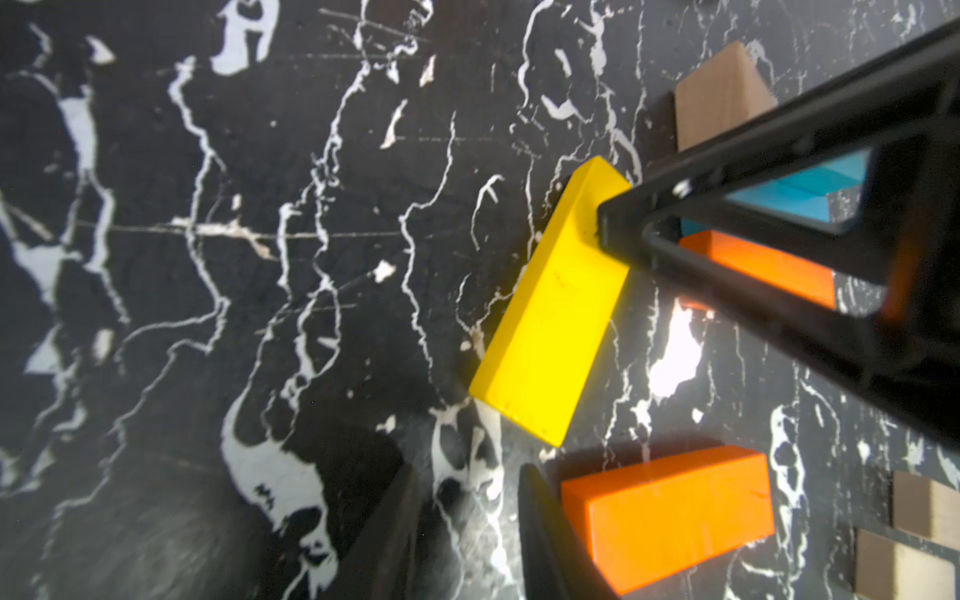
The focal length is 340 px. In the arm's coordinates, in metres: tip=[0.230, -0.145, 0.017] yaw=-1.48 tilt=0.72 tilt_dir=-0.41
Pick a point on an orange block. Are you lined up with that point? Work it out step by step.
Orange block: pixel (658, 515)
Spot straight below the gripper: (457, 470)
Gap right in the image ≈ 0.068 m
Gap up in the image ≈ -0.018 m
Image right, in the arm's axes = (cos(yaw), sin(yaw)) = (cos(-1.48), sin(-1.48)) = (0.091, -0.996)
Image up, in the arm's axes = (-sin(yaw), cos(yaw)) = (0.996, 0.091)
Move = gap right × image right + gap up × image up = 0.068 × (0.091, -0.996) + (-0.018) × (0.996, 0.091) = (-0.012, -0.069) m
Goal = tip + move = (0.230, -0.145) + (-0.012, -0.069) = (0.218, -0.214) m
Length of the move = √((-0.012)² + (-0.069)²) = 0.070 m
Lined up (within 0.02 m)? 0.070 ≥ 0.02, so no
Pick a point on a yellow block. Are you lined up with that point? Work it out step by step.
Yellow block: pixel (538, 361)
Spot straight below the gripper: (457, 470)
Gap right in the image ≈ 0.019 m
Gap up in the image ≈ 0.032 m
Image right, in the arm's axes = (cos(yaw), sin(yaw)) = (cos(-1.48), sin(-1.48)) = (0.091, -0.996)
Image up, in the arm's axes = (-sin(yaw), cos(yaw)) = (0.996, 0.091)
Move = gap right × image right + gap up × image up = 0.019 × (0.091, -0.996) + 0.032 × (0.996, 0.091) = (0.034, -0.016) m
Goal = tip + move = (0.230, -0.145) + (0.034, -0.016) = (0.264, -0.161) m
Length of the move = √(0.034² + (-0.016)²) = 0.038 m
Lined up (within 0.02 m)? 0.038 ≥ 0.02, so no
